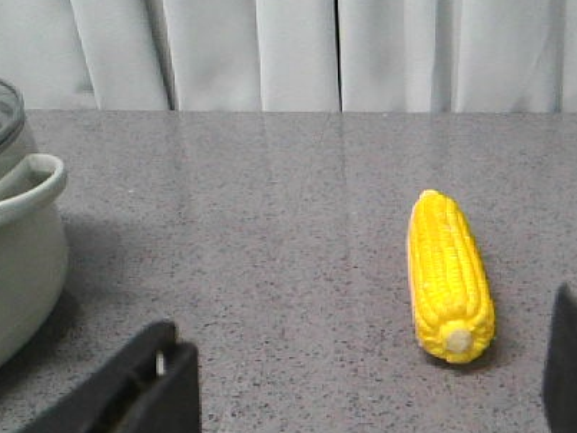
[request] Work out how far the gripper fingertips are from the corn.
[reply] 11.9 in
